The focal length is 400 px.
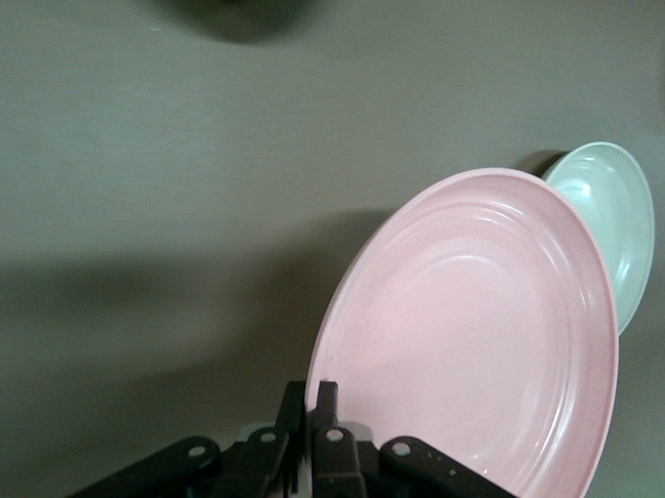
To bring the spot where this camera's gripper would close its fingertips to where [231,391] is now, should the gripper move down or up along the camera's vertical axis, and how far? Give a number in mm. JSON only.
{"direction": "down", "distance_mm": 21}

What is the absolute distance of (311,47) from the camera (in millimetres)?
243

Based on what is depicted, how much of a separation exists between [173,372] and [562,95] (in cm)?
38.2

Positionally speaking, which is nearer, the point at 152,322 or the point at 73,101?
the point at 73,101

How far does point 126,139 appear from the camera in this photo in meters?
0.203

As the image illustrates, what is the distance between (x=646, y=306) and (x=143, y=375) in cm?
51.9

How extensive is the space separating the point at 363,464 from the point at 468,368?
0.090 m

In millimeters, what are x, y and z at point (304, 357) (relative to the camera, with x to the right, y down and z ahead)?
(-20, 68, 262)

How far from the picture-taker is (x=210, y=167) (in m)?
0.224

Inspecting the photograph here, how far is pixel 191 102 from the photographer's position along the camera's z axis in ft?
0.707

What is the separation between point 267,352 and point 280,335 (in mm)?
13

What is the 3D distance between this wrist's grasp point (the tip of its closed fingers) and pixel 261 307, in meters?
0.093

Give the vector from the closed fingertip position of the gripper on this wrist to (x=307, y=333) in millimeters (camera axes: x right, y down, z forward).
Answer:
(-8, -10, 97)

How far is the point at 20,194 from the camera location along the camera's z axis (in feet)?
0.609

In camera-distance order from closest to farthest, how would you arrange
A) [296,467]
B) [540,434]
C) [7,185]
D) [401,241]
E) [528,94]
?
[296,467], [401,241], [7,185], [540,434], [528,94]

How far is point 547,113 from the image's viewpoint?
34.8 centimetres

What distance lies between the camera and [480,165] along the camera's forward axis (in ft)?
1.041

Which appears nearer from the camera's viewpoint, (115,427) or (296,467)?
(296,467)

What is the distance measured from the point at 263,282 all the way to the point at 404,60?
17.8cm

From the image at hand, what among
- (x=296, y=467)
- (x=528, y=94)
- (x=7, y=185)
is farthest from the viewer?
(x=528, y=94)

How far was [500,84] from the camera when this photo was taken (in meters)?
0.319

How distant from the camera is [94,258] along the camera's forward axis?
20.2 centimetres

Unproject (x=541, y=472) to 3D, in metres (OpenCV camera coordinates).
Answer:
(0.103, 0.110, 0.200)

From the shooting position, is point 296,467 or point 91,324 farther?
point 91,324

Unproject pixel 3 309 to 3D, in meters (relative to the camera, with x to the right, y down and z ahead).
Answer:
(-0.155, 0.026, 0.187)

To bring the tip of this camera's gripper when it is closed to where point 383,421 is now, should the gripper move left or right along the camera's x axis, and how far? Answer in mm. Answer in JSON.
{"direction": "right", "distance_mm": 30}
